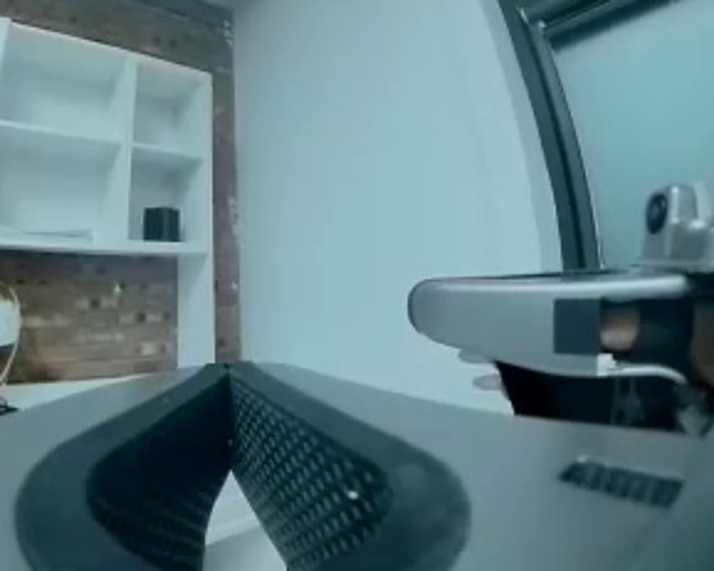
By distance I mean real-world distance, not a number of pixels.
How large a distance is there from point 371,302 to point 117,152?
2.894 feet

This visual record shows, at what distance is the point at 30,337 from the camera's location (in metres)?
0.898

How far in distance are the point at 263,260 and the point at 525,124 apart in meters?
1.005

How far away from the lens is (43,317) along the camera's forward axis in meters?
0.927

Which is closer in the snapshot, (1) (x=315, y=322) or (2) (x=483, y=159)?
(2) (x=483, y=159)

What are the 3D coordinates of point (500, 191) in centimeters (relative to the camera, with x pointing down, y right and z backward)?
(-19.6, 32.9, -86.0)

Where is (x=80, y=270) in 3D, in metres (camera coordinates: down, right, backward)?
(-0.004, -0.886, -1.015)

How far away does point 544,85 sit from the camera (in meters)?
0.994

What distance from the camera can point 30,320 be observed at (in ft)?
2.937

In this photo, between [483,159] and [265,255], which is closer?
[483,159]

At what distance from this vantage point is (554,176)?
3.238 feet

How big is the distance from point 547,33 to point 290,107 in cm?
90.8

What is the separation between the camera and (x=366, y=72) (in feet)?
3.568

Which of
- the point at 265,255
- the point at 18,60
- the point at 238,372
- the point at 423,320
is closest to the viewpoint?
the point at 238,372

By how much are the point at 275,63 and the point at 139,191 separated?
0.778 meters

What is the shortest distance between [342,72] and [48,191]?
3.488 ft

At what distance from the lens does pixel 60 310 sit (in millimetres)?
970

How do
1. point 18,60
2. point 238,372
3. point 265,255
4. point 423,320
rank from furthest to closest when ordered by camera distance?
point 265,255, point 18,60, point 423,320, point 238,372

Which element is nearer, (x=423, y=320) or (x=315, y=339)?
(x=423, y=320)

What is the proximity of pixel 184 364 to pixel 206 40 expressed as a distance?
1434 millimetres

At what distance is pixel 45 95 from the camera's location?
2.663 feet

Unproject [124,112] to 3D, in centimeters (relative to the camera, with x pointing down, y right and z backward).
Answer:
(-49.5, -66.4, -86.7)

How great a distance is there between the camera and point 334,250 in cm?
123.2
